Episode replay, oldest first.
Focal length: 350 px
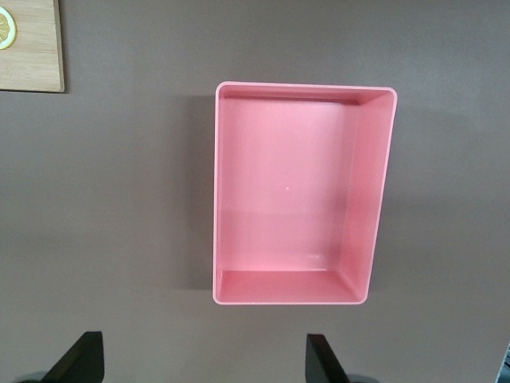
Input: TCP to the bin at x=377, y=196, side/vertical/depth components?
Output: Right by 0.224 m, up by 0.048 m, forward by 0.340 m
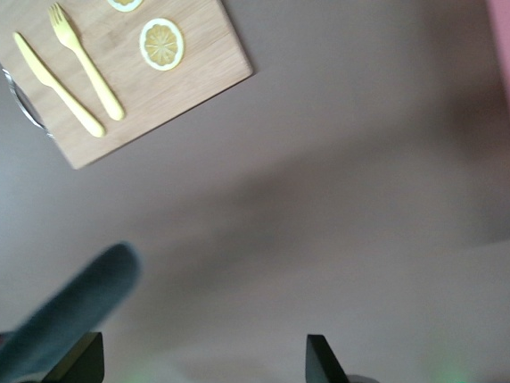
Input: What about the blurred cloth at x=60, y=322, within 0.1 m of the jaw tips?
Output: No
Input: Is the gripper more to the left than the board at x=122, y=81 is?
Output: No
